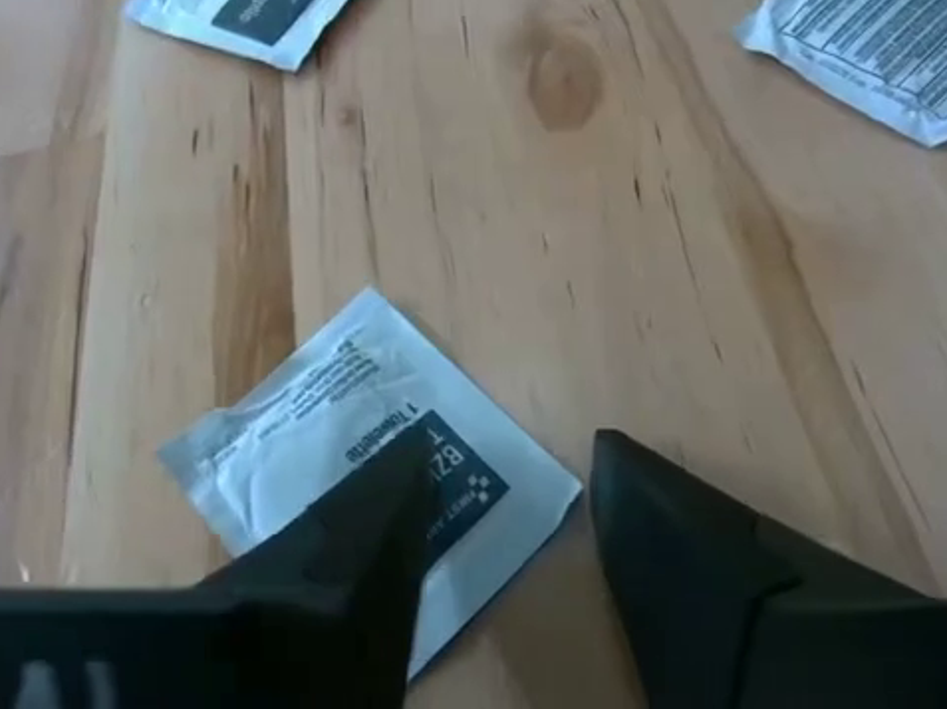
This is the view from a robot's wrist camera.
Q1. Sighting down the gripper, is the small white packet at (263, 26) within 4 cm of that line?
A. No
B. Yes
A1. A

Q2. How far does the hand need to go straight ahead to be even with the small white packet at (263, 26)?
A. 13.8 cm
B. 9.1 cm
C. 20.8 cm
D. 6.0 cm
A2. D

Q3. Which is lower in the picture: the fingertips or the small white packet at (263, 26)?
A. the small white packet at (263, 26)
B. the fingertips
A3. B

